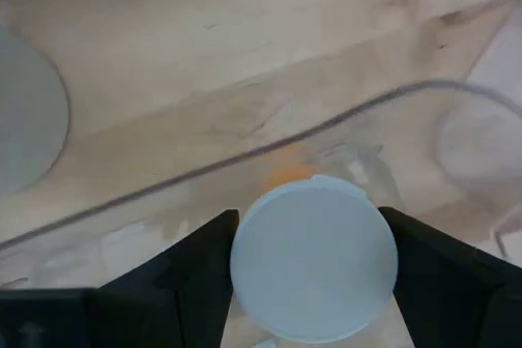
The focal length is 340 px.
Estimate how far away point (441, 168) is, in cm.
19.4
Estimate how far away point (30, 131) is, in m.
0.164
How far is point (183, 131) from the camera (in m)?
0.197
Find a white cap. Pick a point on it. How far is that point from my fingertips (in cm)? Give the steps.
Where the fingertips would meet: pixel (306, 223), depth ≈ 11.0 cm
White cap: pixel (315, 257), depth ≈ 8.4 cm
Forward = object depth - fingertip depth = 8.4 - 11.0 = -2.6 cm
Right of the fingertips ≈ 0.0 cm
Down from the fingertips ≈ 0.4 cm
Distance = √(forward² + right² + down²) = √((-2.6)² + 0.0² + 0.4²) = 2.6 cm
